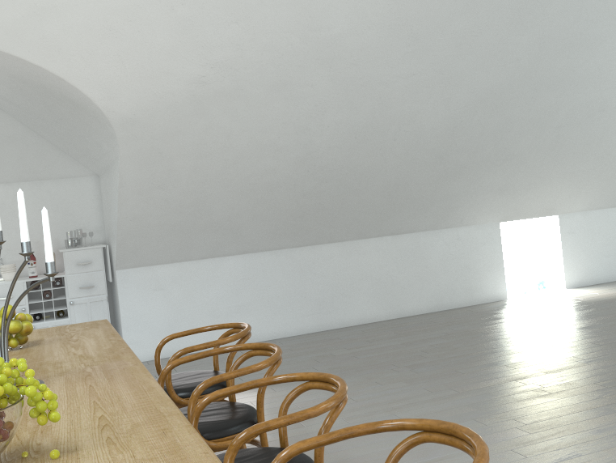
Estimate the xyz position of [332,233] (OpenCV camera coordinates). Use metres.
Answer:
(0.26, 0.02, 7.48)

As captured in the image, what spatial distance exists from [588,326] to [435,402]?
2500 millimetres

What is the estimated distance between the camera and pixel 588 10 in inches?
230

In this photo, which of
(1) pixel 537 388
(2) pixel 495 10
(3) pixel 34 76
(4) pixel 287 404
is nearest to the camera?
(4) pixel 287 404

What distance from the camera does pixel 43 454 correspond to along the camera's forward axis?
5.69 ft

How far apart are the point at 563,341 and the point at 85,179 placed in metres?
4.88

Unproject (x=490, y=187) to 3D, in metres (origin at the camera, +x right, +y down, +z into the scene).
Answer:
(1.95, -0.47, 7.68)

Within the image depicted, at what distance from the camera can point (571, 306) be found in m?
7.53

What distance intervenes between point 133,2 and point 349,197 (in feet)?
10.4

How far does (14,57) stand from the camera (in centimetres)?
461

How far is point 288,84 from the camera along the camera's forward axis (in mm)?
5511

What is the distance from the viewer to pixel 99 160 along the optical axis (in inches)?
258

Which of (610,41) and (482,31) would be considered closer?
(482,31)

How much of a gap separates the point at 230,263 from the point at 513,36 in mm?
3429

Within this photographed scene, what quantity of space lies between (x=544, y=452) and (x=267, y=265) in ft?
13.8

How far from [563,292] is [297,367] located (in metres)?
4.00

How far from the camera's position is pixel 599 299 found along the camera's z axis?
7.75m

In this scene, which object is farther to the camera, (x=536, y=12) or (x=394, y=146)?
(x=394, y=146)

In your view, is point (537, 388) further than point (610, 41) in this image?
No

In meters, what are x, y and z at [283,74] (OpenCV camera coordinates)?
(-0.19, -1.19, 5.41)

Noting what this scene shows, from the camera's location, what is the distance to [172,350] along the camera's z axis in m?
7.04

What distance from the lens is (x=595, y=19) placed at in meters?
5.97

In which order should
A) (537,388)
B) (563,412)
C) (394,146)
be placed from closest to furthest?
(563,412) < (537,388) < (394,146)
